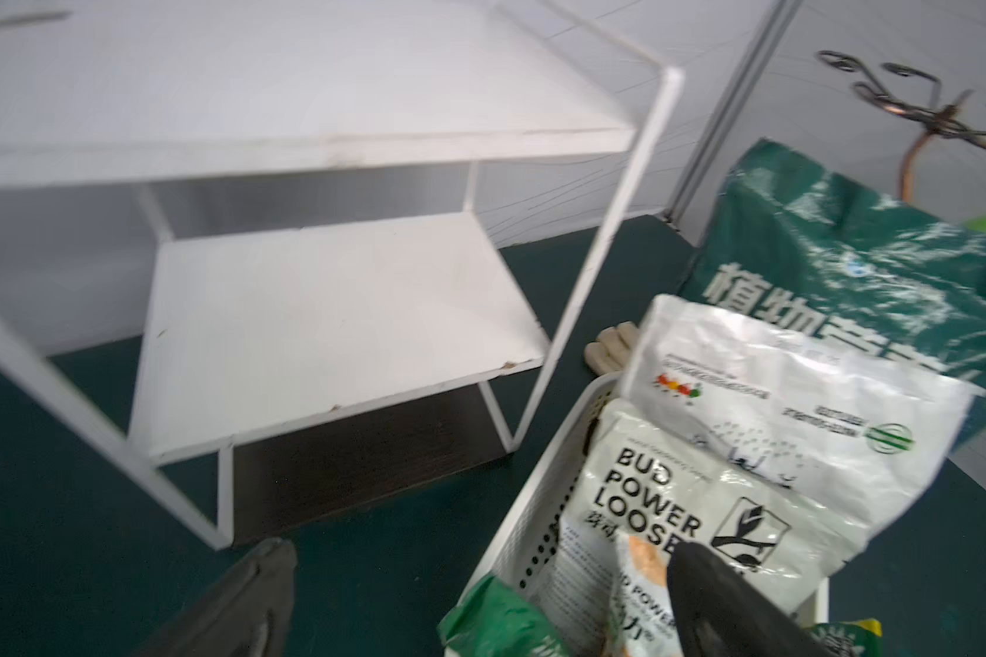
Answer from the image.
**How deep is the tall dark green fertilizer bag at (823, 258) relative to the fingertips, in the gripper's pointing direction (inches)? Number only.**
7.2

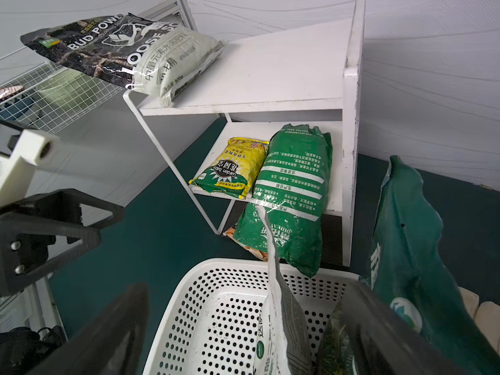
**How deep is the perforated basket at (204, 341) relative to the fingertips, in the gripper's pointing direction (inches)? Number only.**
7.1

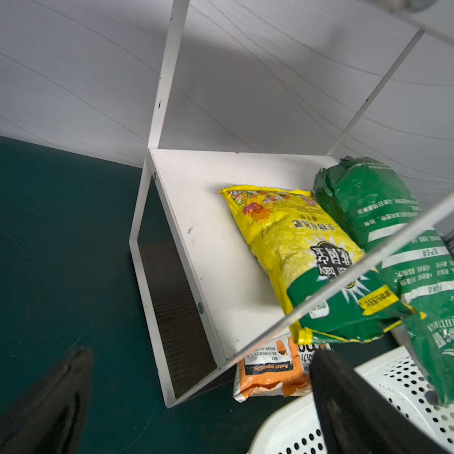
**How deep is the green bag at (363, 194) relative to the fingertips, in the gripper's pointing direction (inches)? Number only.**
6.2

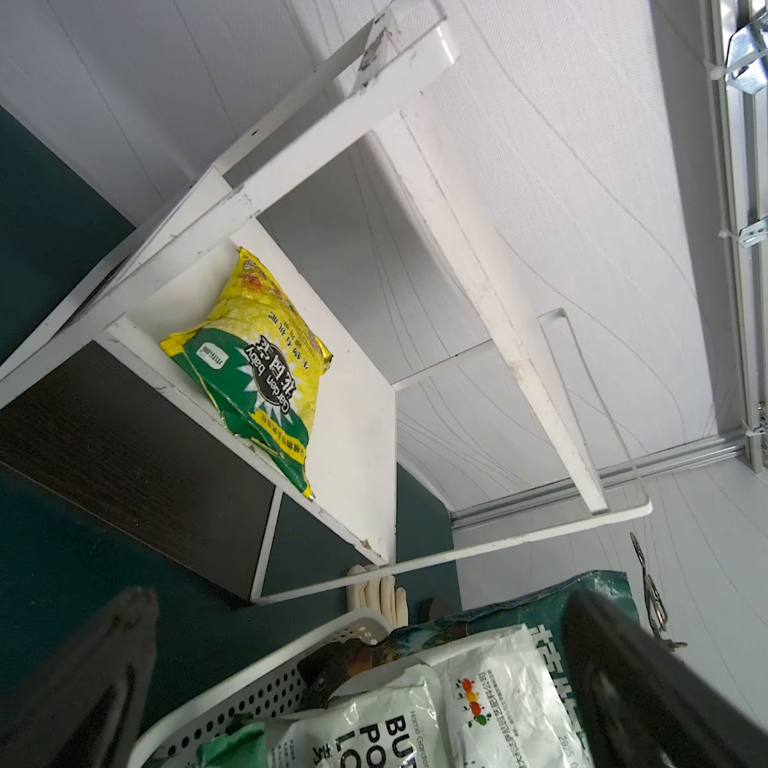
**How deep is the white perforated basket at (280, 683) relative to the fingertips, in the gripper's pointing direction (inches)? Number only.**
7.3

